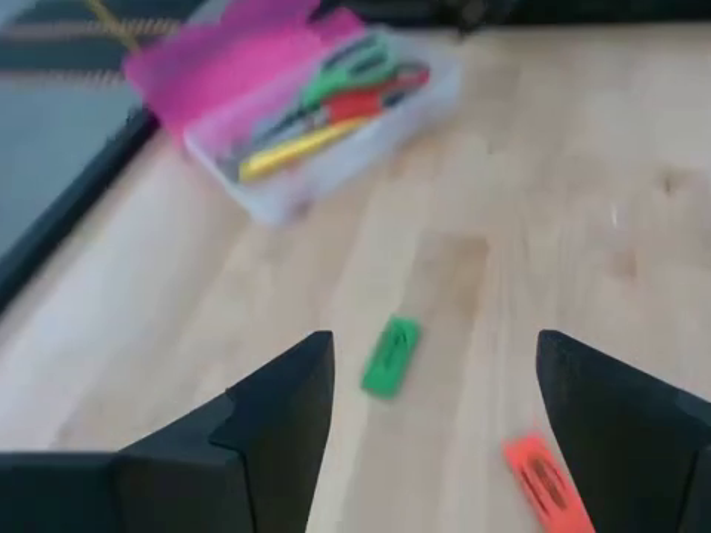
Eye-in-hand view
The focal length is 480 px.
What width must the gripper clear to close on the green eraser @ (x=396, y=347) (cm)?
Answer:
Around 2.1 cm across.
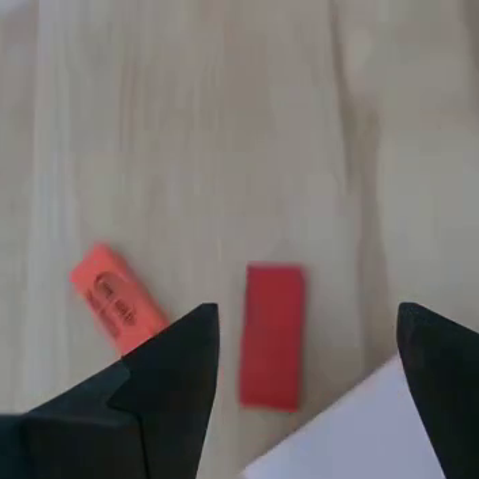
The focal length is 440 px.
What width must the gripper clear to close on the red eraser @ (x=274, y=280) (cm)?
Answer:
Around 2.1 cm across.
